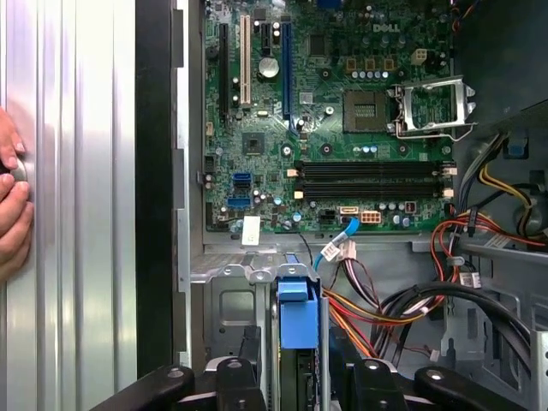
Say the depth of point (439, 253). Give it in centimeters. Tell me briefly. Measured from the camera, point (439, 253) is 33.1cm away.
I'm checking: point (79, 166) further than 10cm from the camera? Yep
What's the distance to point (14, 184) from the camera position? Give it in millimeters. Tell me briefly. The distance between the lens and point (14, 184) is 333mm.
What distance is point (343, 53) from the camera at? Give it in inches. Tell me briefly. The range from the camera to point (343, 53) is 13.1in.
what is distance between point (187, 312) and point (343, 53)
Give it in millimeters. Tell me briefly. From point (187, 312) to point (343, 53) it is 284mm.
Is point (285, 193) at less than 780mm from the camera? Yep
